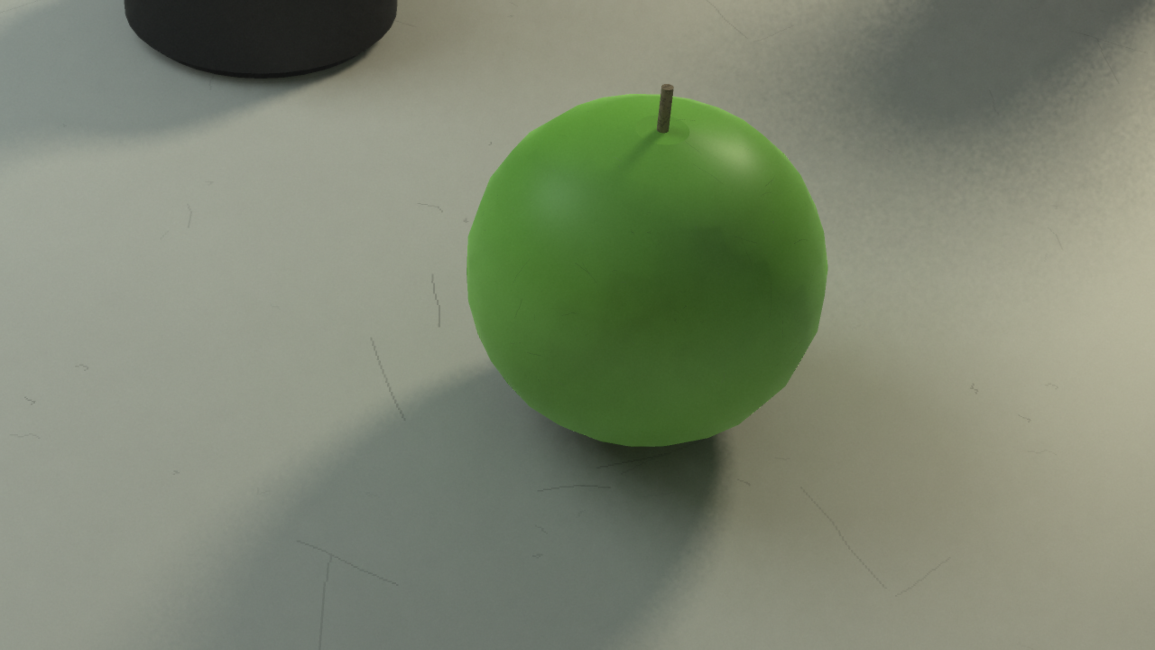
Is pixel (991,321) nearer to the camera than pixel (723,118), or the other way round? pixel (723,118)
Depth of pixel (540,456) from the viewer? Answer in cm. approximately 39.8 cm
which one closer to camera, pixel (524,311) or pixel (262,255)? pixel (524,311)
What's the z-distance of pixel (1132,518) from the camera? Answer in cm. approximately 39.5 cm
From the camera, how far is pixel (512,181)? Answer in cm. approximately 37.4 cm
